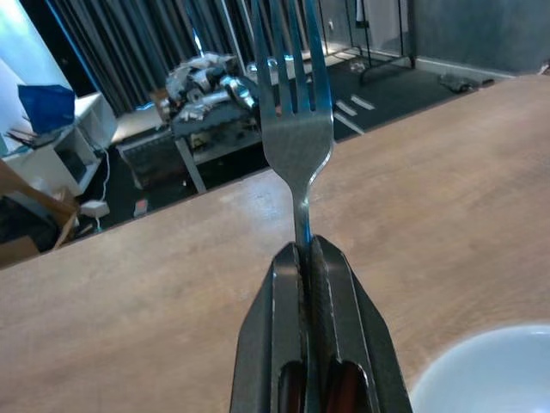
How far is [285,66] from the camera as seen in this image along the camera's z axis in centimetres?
12.5

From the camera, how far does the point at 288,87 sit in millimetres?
121

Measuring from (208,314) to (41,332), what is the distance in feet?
0.61

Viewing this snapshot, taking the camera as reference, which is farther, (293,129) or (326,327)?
(293,129)

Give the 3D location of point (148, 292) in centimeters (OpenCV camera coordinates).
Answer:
(-13.4, 9.2, 36.2)

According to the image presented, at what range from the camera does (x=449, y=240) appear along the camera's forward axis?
12.10 inches

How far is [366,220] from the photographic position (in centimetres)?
36.2

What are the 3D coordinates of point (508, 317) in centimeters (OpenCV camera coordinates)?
(15.6, 7.7, 23.3)

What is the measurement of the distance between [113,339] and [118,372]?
41mm

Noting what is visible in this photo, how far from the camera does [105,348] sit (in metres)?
0.31

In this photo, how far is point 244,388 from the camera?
6.3 cm

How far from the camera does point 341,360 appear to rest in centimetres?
6.4

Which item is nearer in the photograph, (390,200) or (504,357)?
(504,357)

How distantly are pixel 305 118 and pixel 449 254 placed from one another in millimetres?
233

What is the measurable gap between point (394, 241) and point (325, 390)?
0.28 metres

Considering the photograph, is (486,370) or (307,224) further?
(486,370)

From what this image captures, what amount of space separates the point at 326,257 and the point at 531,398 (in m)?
0.17

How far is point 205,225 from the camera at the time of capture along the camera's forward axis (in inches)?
17.26

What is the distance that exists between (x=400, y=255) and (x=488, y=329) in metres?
0.09

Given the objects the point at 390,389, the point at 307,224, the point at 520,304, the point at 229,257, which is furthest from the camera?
the point at 229,257

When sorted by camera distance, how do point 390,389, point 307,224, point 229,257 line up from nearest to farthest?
point 390,389 < point 307,224 < point 229,257

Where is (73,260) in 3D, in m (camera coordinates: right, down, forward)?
(-0.267, 0.074, 0.455)

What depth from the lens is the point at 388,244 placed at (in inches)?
12.78
